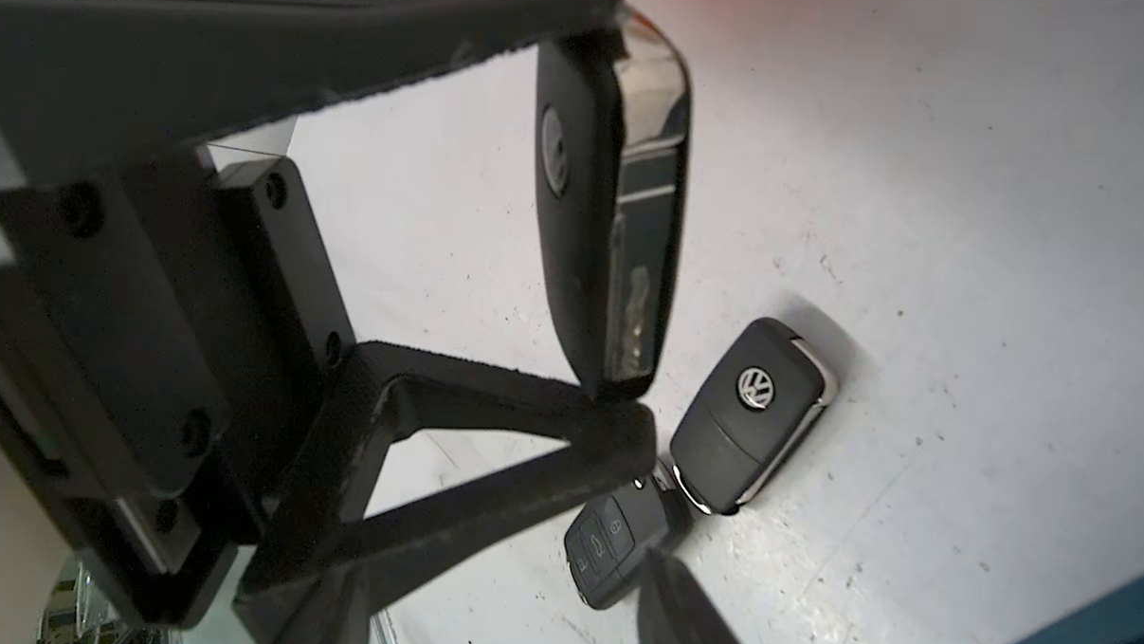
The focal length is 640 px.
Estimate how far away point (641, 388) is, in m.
0.118
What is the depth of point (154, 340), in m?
0.099
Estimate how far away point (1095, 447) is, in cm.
15.6
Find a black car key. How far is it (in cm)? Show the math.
Pixel: (771, 388)
Opposite edges: (687, 493), (805, 342)
Size in pixels = √((805 − 687)² + (493 − 342)²) = 192 px
True size ≈ 6.7 cm
Depth = focal length × true size / size in pixels = 640 × 6.7 / 192 = 22.3 cm
